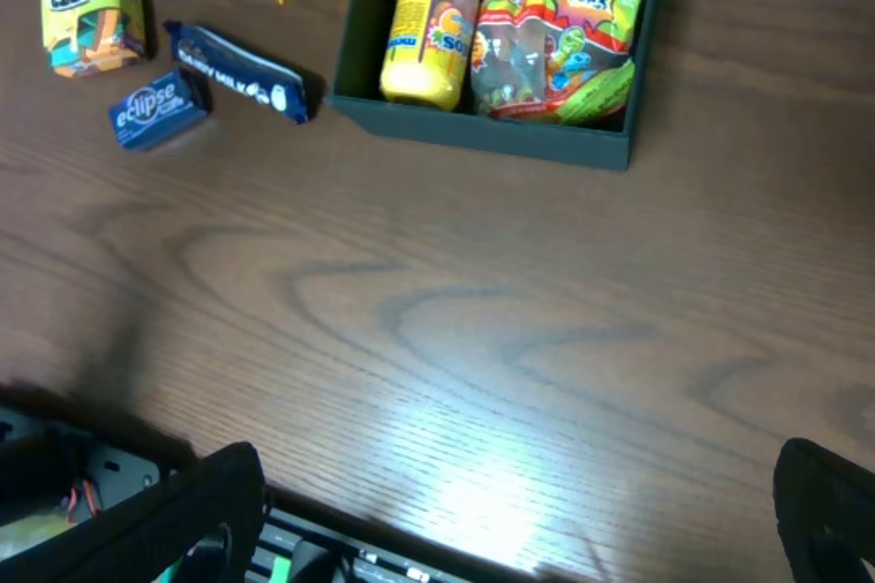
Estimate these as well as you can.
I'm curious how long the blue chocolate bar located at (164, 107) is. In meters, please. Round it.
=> 0.08 meters end to end.
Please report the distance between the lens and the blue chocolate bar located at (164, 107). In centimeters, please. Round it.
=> About 43 centimeters from the camera.
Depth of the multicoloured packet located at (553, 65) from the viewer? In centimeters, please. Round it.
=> 36 centimeters from the camera.
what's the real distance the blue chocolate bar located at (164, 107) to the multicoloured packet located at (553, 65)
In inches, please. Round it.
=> Somewhere around 13 inches.
